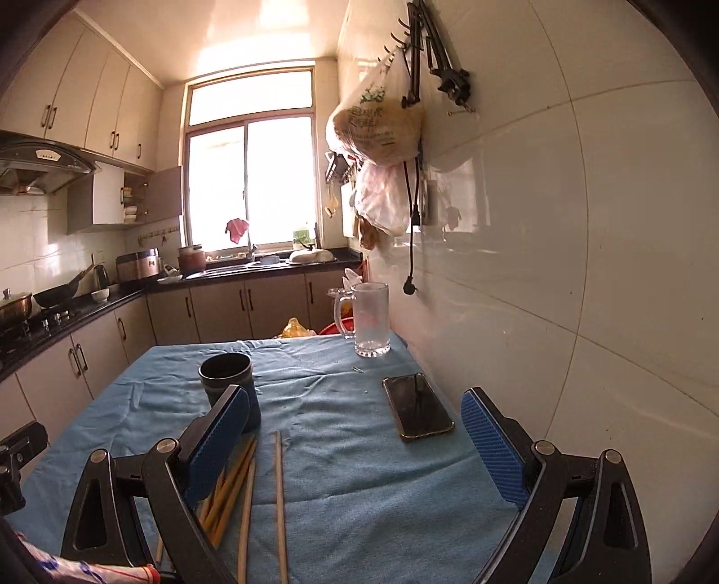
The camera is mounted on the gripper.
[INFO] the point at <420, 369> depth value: 53.8 cm
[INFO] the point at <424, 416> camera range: 38.3 cm
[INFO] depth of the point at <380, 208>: 80.3 cm
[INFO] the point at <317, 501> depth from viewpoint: 25.2 cm
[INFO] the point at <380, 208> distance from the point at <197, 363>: 67.1 cm
